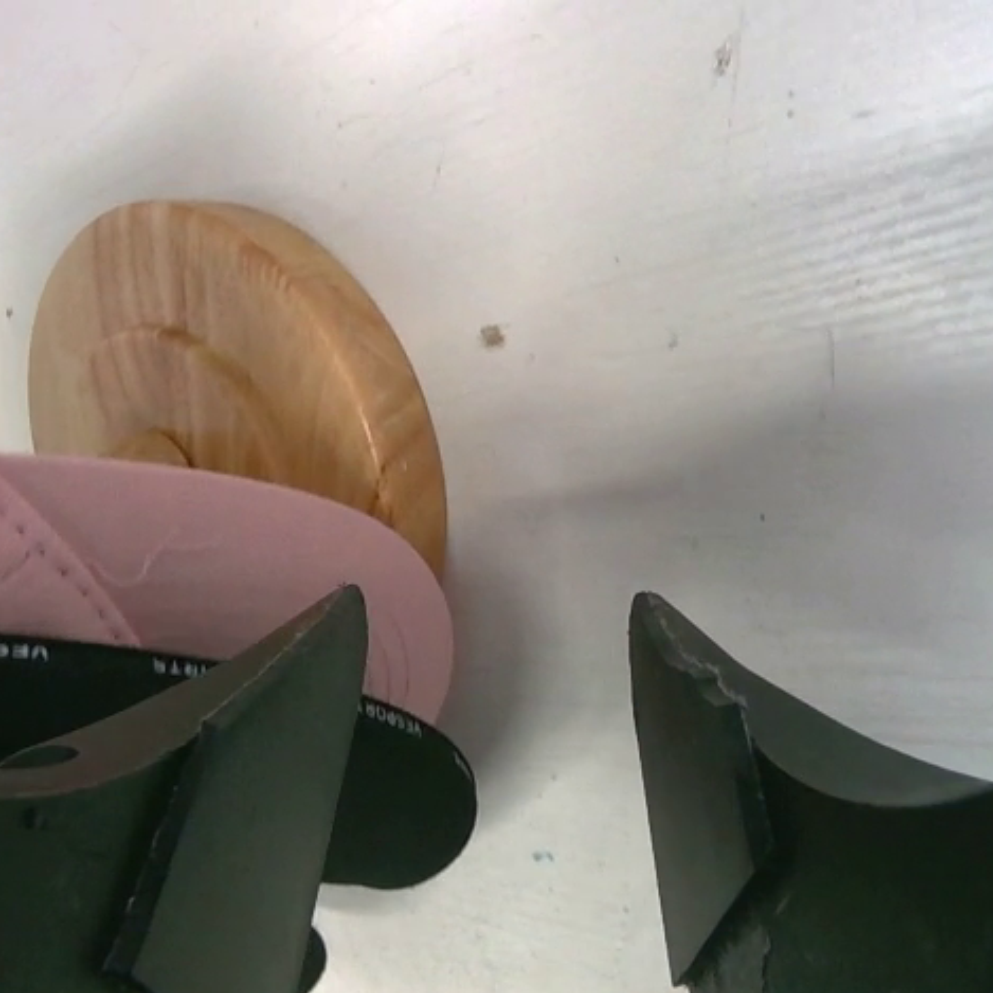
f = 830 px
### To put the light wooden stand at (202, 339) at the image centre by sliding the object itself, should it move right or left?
Right.

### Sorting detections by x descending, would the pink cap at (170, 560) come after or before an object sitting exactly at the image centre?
After.

